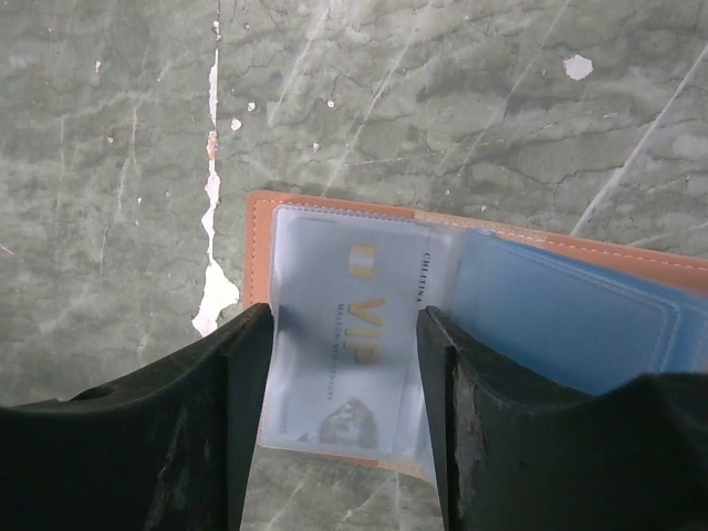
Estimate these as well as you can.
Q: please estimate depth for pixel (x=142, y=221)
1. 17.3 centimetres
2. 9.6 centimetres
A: 1
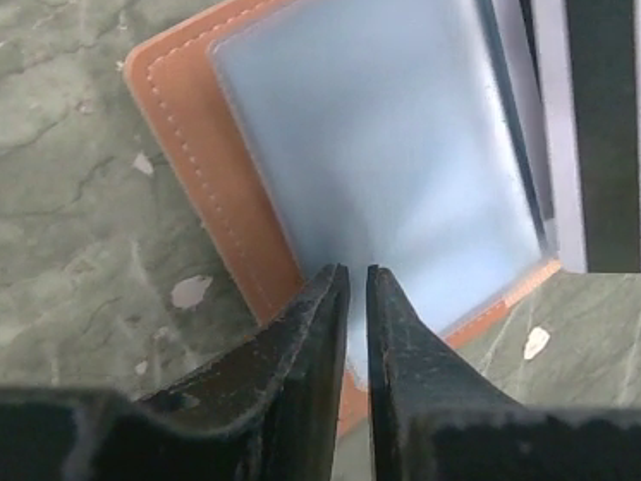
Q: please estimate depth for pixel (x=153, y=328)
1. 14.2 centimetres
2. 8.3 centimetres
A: 1
